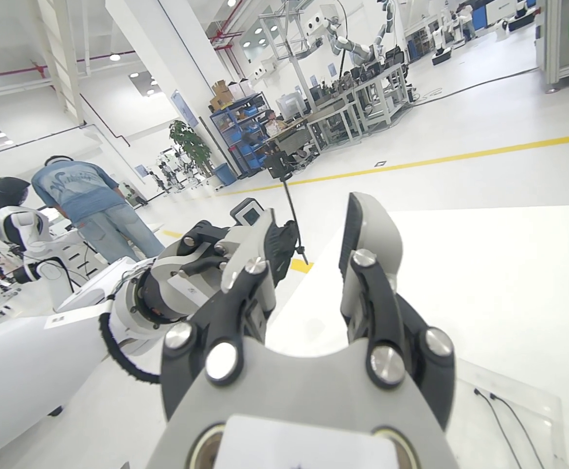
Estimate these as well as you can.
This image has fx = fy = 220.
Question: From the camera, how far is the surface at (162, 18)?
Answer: about 3.66 m

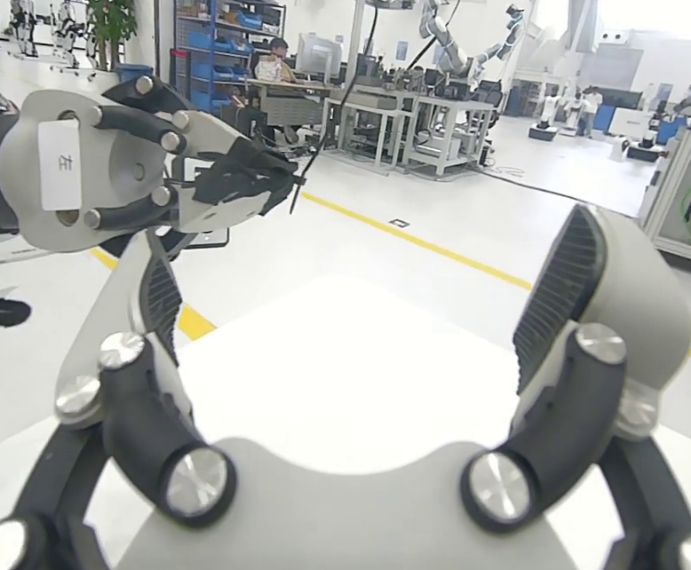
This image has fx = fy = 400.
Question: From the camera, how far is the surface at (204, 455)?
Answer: about 0.07 m

